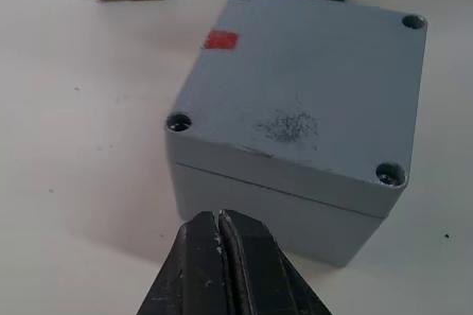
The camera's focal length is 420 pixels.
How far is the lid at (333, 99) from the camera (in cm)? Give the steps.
Real size ≈ 6.9 cm
Opposite edges: (195, 65), (415, 120)
Size in the image = √((415 - 195)² + (120 - 65)²) = 227 px
Depth = focal length × real size / size in the image = 420 × 6.9 / 227 = 12.8 cm
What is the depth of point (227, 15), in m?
0.152
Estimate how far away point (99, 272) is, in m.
0.162
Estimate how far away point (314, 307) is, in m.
0.065
